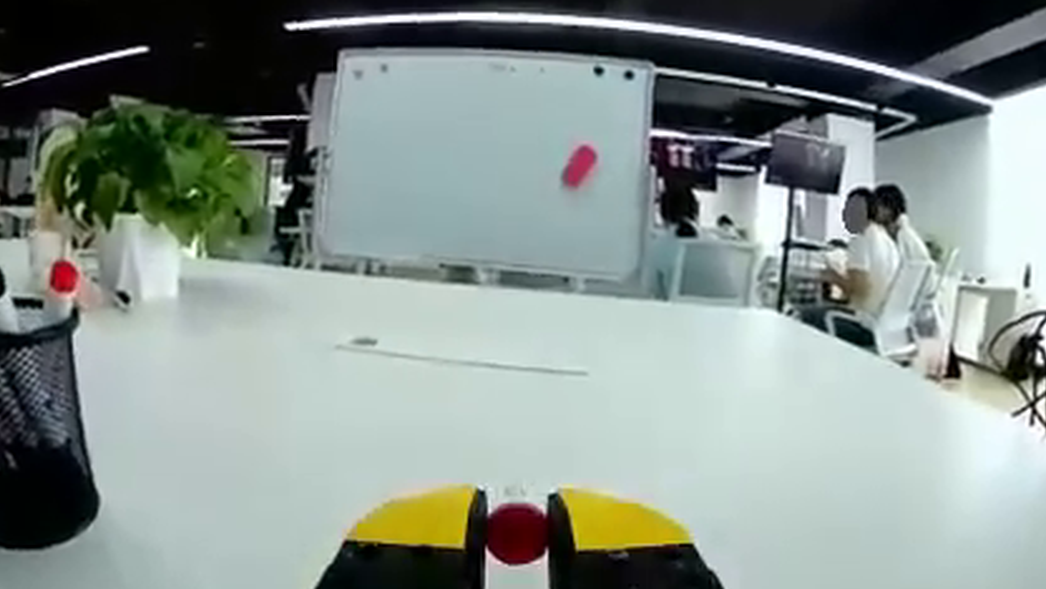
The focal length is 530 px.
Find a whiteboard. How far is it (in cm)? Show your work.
Location: (484, 162)
Endpoints: (318, 154), (652, 176)
Span in the image = √((652 - 318)² + (176 - 154)²) = 335 px
Real span ≈ 93.8 cm
Depth = focal length · real span / span in the image = 530 · 93.8 / 335 = 148.4 cm
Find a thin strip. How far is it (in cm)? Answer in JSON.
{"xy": [436, 361], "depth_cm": 55.2}
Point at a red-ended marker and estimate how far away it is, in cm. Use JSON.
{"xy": [519, 529], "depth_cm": 10.3}
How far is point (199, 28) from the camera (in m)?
3.989
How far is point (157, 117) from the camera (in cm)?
65.0
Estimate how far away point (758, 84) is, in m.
5.069
